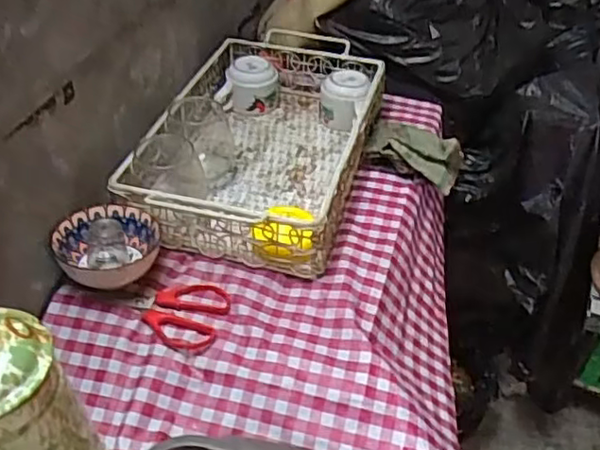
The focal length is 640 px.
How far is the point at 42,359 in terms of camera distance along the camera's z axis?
43.6 centimetres

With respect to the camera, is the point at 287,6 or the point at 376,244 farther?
the point at 287,6

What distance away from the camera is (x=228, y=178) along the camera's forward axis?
2.705 feet

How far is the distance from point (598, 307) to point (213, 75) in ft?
2.61

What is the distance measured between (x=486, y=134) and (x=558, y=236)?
22.2cm

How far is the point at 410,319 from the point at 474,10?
1.939 feet

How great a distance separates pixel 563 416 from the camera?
1434 millimetres

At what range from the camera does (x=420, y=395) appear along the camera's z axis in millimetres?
659

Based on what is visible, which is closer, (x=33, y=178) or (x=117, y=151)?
(x=33, y=178)

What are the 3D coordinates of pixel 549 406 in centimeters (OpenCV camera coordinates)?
(56.1, 40.7, 144.8)

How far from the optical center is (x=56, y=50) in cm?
60.2

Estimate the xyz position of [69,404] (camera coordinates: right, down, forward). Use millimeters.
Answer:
(-171, 133, 476)

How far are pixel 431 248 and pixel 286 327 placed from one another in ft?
0.93

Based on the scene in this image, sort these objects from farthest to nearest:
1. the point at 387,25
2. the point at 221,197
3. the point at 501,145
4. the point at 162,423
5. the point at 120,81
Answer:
the point at 501,145
the point at 387,25
the point at 221,197
the point at 120,81
the point at 162,423

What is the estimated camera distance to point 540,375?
1.41 meters

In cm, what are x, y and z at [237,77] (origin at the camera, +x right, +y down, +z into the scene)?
(-8.7, -20.7, 90.2)

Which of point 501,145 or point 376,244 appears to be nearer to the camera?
point 376,244

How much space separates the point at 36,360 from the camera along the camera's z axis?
0.43 meters

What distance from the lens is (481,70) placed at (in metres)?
1.04

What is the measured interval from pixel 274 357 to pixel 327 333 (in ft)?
0.21

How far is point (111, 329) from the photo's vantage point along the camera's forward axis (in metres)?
0.65

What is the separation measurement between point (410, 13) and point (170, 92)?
0.39 meters

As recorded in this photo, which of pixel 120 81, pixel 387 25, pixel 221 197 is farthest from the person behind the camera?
pixel 387 25
